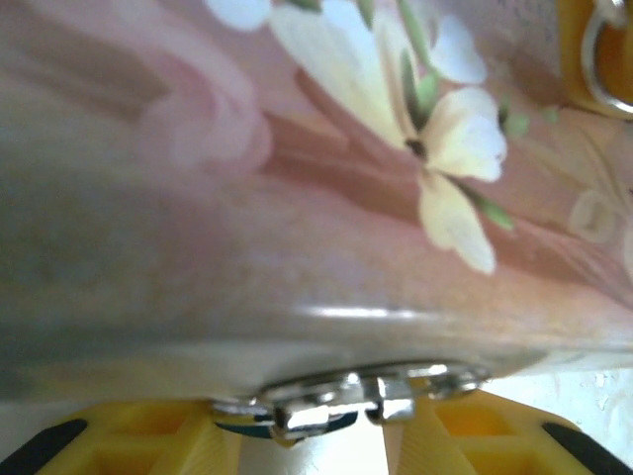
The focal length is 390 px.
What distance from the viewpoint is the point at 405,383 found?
0.05 m

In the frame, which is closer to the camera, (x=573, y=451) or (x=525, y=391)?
(x=573, y=451)

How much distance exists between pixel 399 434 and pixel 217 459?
36mm

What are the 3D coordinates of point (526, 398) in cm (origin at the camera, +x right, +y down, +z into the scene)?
(8.9, 6.4, 15.7)

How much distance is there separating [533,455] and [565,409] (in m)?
0.14

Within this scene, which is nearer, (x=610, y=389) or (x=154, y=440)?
(x=154, y=440)

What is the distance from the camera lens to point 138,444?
0.191 ft

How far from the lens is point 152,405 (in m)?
0.07

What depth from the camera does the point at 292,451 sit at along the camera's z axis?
4.10 inches

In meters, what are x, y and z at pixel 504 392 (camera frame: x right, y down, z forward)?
(0.077, 0.060, 0.152)

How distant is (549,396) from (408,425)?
0.13 metres

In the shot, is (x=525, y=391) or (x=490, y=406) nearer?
(x=490, y=406)

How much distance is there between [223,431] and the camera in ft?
0.24

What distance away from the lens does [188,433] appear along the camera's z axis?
0.06 meters

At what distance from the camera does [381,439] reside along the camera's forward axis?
119mm

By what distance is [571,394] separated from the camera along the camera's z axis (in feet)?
0.57

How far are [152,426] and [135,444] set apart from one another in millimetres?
15
